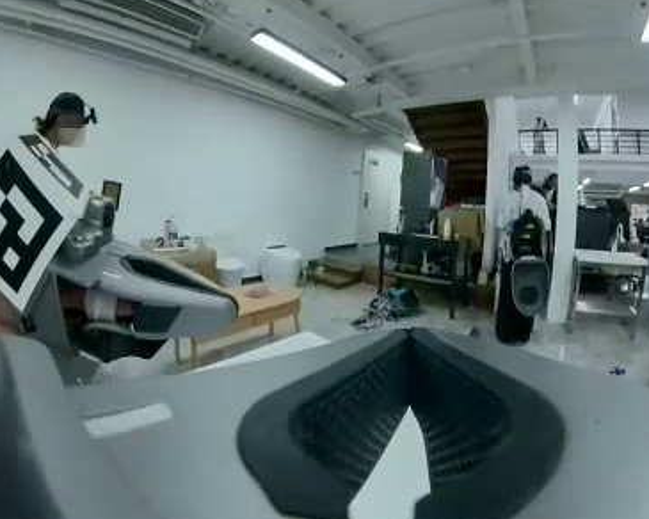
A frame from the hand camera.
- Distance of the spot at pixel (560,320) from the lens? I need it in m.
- It's about 1.976 meters away.
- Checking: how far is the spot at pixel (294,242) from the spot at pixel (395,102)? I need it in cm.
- ~244.8 centimeters
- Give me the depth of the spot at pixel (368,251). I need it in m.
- Approximately 4.590 meters.
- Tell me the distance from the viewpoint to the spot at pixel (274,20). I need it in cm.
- Approximately 188.5 centimeters.
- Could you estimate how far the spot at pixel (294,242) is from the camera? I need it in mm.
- Maybe 4085 millimeters.
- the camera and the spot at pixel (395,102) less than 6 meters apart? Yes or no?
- yes
